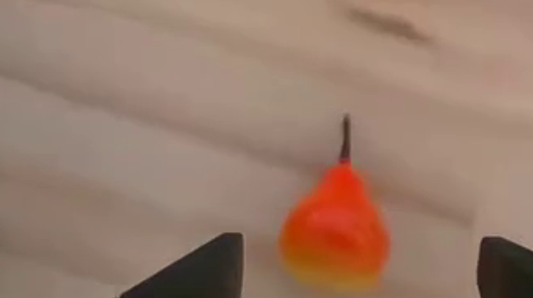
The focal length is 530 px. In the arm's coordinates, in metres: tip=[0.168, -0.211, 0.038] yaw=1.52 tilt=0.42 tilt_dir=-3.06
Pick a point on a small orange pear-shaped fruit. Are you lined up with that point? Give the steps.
Small orange pear-shaped fruit: pixel (333, 241)
Spot straight below the gripper: (367, 240)
Offset right in the picture ≈ -0.009 m
Offset up in the picture ≈ 0.000 m
Picture right, in the arm's axes = (cos(yaw), sin(yaw)) = (cos(1.52), sin(1.52)) = (0.051, 0.999)
Picture up, in the arm's axes = (-sin(yaw), cos(yaw)) = (-0.999, 0.051)
Move = offset right * picture right + offset up * picture up = -0.009 * (0.051, 0.999) + 0.000 * (-0.999, 0.051) = (0.000, -0.009) m
Target = tip + move = (0.168, -0.211) + (0.000, -0.009) = (0.168, -0.220) m
Length of the move = sqrt(0.000^2 + (-0.009)^2) = 0.009 m
Lined up (within 0.02 m)? 0.009 < 0.02, so yes
